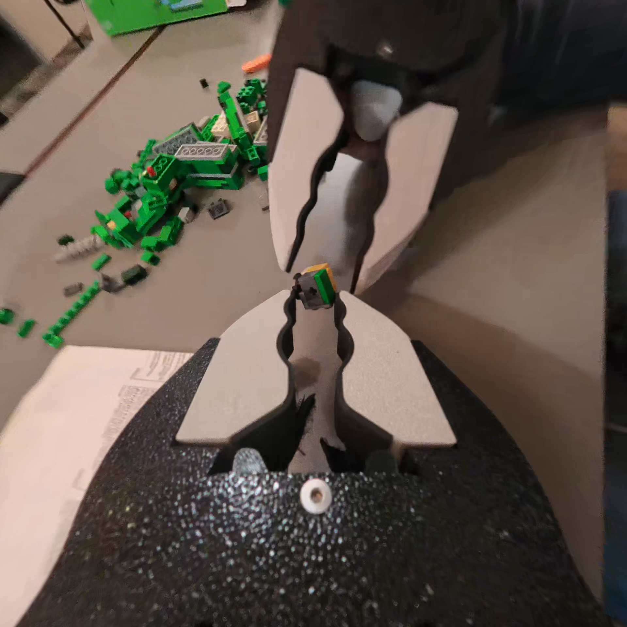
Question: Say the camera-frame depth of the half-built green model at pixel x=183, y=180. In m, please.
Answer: 0.241

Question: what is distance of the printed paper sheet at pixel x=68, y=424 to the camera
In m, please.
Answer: 0.158

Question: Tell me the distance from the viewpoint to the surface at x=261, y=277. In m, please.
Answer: 0.197

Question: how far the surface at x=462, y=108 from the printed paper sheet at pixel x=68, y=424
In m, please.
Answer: 0.266

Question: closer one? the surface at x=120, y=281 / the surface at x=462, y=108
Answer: surface at x=462, y=108

